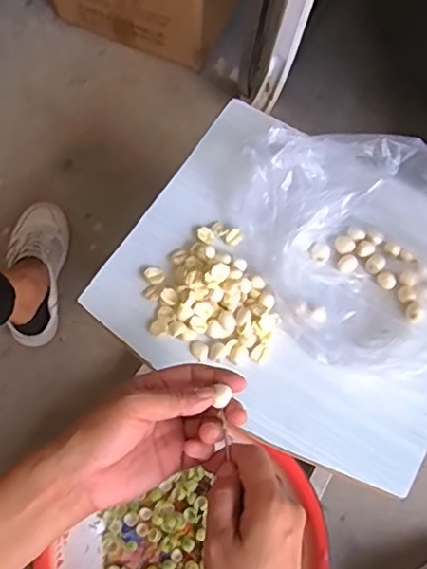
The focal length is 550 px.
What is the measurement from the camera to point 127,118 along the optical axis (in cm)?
103.0

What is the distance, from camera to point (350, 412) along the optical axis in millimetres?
479

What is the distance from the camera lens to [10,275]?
75.7 cm

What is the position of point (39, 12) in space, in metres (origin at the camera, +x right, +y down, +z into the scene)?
(-0.345, -0.535, 1.127)

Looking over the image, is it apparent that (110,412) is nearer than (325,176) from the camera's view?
Yes

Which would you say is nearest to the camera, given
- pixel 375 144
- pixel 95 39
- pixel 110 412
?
pixel 110 412

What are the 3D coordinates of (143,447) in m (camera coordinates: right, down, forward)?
(-0.049, 0.114, 0.381)

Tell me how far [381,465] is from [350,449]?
0.094ft

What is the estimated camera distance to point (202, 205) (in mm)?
559

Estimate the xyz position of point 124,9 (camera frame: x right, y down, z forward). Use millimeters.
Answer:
(-156, -480, 1005)

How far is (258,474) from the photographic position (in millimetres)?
347

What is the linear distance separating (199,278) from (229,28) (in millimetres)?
765

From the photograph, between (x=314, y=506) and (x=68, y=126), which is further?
(x=68, y=126)

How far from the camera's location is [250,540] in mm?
320

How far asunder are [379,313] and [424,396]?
0.275 ft

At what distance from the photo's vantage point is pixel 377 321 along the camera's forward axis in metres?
0.509

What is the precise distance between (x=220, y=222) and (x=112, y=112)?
1.917ft

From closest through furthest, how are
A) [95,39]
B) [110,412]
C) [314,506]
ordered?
[110,412] < [314,506] < [95,39]

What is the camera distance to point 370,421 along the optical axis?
47.8cm

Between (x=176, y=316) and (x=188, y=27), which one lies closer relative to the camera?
(x=176, y=316)

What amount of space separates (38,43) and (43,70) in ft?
0.237

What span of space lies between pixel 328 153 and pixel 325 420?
0.243m

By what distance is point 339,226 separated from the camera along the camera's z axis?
541 mm
